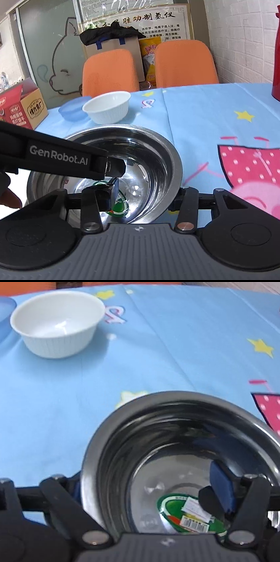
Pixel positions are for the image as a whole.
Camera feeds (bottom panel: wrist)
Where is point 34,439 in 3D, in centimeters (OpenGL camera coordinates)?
(-9.7, -1.7, -21.4)

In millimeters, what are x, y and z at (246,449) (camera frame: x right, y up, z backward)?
(76, -21, -166)

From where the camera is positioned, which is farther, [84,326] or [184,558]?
[84,326]

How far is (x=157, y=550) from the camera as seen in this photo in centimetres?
5.7

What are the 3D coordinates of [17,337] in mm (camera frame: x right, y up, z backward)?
(-173, 112, -300)

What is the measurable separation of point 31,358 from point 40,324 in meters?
0.055

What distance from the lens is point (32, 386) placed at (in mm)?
251

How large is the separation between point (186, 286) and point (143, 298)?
0.426 ft

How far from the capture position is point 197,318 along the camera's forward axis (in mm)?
385

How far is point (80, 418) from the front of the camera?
0.235m

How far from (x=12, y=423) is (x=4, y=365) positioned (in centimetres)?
9.2

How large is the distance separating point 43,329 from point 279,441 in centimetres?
30.6

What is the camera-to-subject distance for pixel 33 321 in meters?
0.285

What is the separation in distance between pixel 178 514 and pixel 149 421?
0.064 meters

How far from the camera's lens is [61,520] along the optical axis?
2.81 inches

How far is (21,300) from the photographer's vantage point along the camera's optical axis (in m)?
0.362

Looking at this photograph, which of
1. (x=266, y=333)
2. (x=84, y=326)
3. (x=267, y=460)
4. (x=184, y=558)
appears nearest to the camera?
(x=184, y=558)

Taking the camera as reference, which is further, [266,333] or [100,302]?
[266,333]

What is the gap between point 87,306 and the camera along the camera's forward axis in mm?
299

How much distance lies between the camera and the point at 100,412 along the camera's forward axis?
0.242 m

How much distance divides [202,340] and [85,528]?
332 millimetres

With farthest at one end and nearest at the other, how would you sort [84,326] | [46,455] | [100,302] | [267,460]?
1. [84,326]
2. [100,302]
3. [46,455]
4. [267,460]

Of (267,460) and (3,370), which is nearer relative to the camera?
(267,460)
